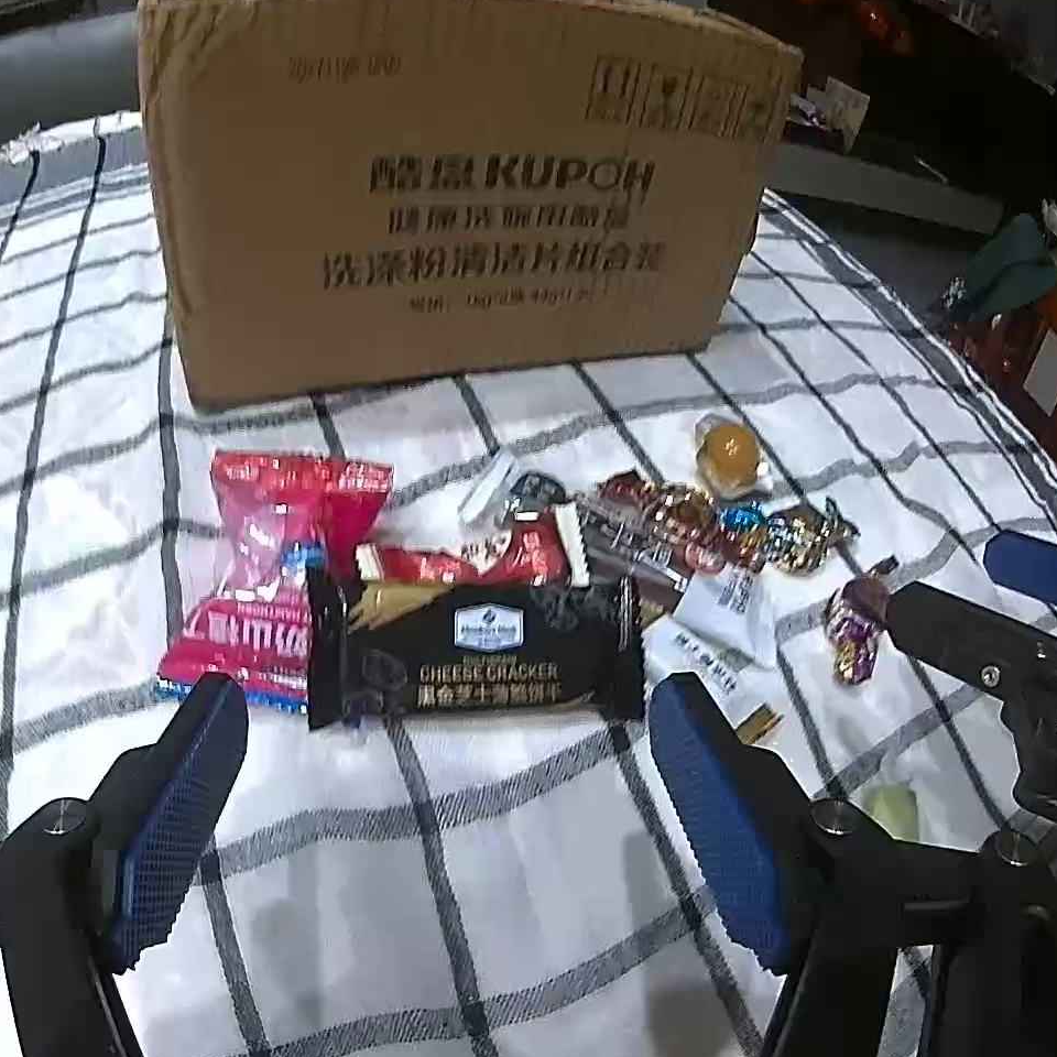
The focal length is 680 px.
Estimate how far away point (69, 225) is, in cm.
36.0
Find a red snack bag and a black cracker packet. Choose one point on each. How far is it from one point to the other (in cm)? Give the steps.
Red snack bag: pixel (293, 510), depth ≈ 18.4 cm
Black cracker packet: pixel (391, 650), depth ≈ 16.6 cm
Offset in the image plane ≈ 4.5 cm
Depth offset = 18.4 - 16.6 = 1.8 cm
Total distance = √(offset in the image plane² + depth offset²) = √(4.5² + 1.8²) = 4.8 cm
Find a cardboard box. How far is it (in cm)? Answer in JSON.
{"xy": [403, 172], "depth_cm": 19.4}
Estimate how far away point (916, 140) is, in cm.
214.9
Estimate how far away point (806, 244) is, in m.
0.41
